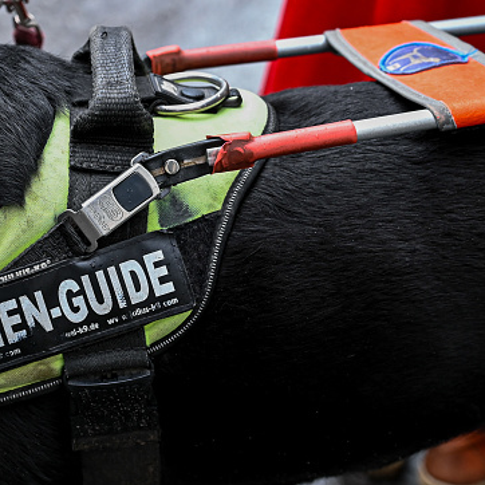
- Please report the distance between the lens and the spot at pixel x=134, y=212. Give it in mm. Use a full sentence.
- Along the camera's viewing axis, the spot at pixel x=134, y=212 is 642mm out.
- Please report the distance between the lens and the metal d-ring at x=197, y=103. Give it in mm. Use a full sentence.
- Along the camera's viewing axis, the metal d-ring at x=197, y=103 is 697mm out.
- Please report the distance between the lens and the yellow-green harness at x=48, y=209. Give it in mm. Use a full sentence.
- Along the camera's viewing axis, the yellow-green harness at x=48, y=209 is 650mm out.
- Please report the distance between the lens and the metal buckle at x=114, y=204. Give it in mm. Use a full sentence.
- Along the camera's viewing axis, the metal buckle at x=114, y=204 is 639mm out.
